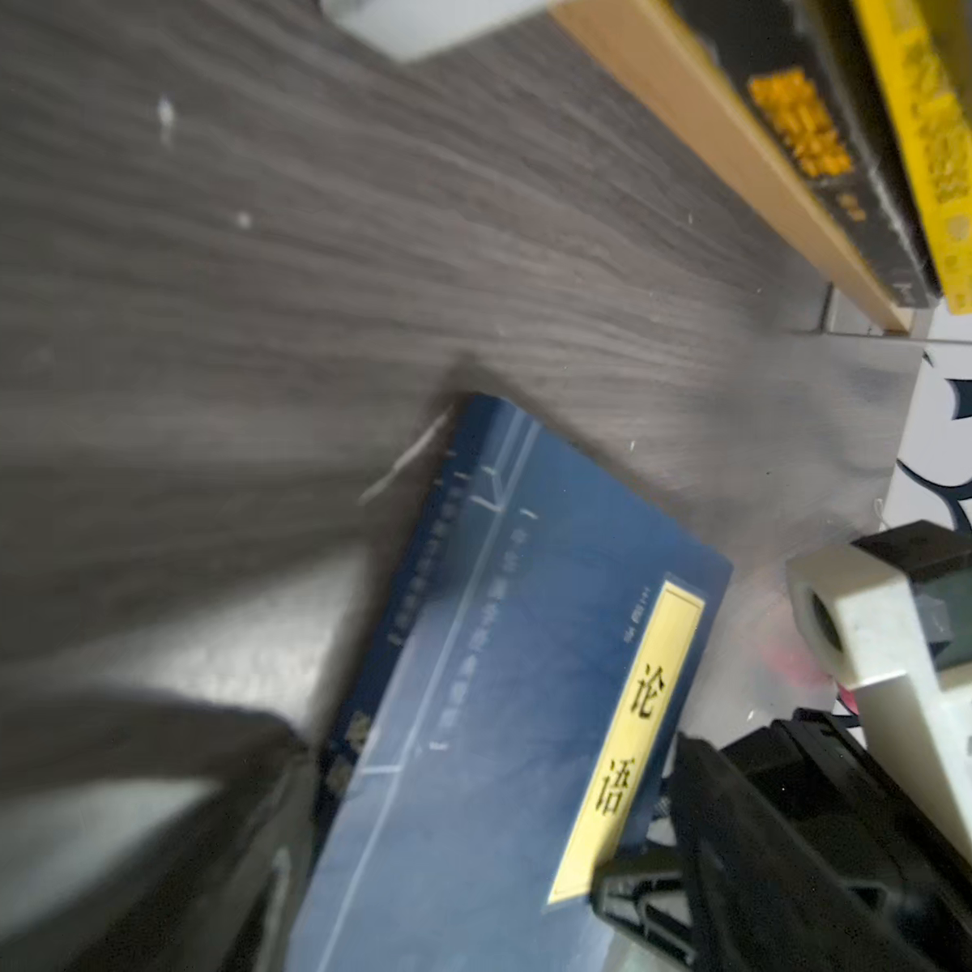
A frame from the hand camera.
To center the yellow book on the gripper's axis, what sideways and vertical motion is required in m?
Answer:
right: 0.079, up: 0.091
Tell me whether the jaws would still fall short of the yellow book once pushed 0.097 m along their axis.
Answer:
No.
